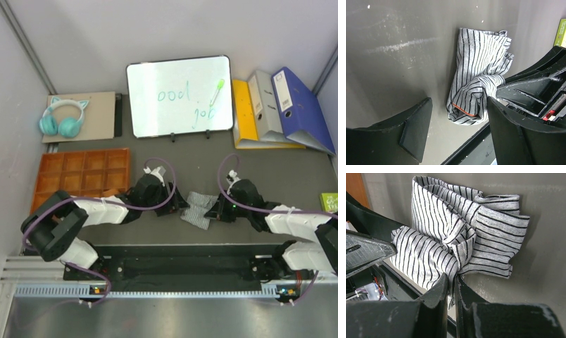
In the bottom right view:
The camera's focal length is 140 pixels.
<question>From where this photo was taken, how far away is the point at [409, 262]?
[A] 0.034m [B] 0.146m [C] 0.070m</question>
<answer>B</answer>
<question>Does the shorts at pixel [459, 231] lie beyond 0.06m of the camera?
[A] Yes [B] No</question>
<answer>A</answer>
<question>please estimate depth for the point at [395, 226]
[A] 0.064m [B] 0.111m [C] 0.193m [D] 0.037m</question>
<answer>C</answer>
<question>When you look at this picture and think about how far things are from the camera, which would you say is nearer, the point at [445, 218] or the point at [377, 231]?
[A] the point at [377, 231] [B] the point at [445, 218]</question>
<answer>B</answer>
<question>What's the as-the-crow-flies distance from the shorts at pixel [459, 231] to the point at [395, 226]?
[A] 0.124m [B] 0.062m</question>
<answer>A</answer>
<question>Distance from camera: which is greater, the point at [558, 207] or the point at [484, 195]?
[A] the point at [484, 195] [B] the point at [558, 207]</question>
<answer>A</answer>
